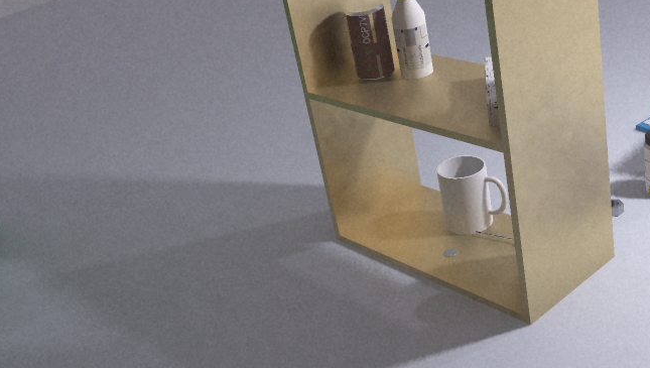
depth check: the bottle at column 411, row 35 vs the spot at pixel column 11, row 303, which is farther spot at pixel column 11, row 303
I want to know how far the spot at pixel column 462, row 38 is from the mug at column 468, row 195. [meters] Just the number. 1.06
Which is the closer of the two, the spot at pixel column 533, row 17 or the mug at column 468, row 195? spot at pixel column 533, row 17
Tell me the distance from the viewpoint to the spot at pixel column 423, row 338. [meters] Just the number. 1.38
